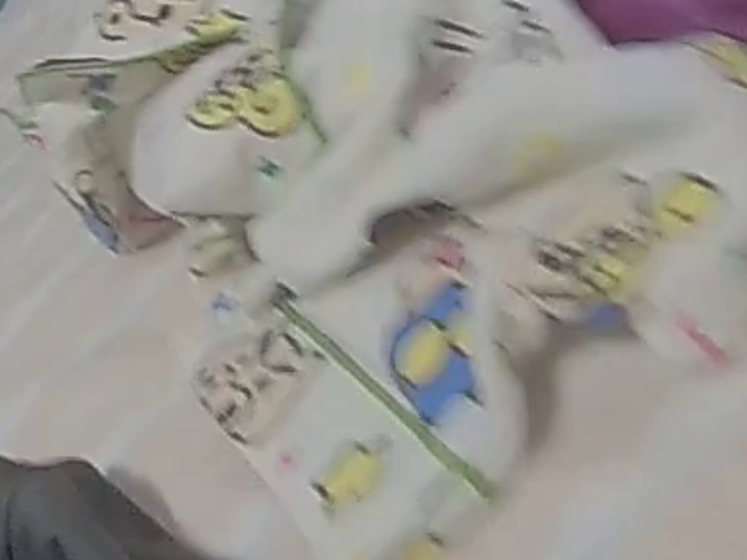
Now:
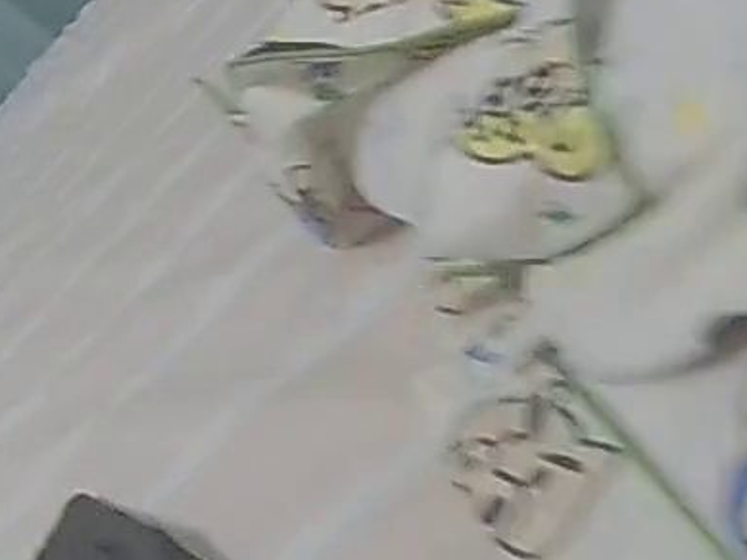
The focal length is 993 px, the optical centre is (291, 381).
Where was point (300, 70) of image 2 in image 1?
[79, 84]
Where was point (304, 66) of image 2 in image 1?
[82, 80]
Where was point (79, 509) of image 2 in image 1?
out of view
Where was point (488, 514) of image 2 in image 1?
[224, 417]
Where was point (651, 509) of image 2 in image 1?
[344, 387]
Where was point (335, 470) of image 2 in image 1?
[111, 418]
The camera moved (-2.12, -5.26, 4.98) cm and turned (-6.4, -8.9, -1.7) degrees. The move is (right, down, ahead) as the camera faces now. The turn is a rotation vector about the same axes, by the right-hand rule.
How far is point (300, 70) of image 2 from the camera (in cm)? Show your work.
Same point in image 1: (79, 84)
Lens distortion: too large to triangulate
Depth ≈ 27.8 cm
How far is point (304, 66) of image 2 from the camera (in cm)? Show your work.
Same point in image 1: (82, 80)
Lens distortion: too large to triangulate
Depth ≈ 27.6 cm
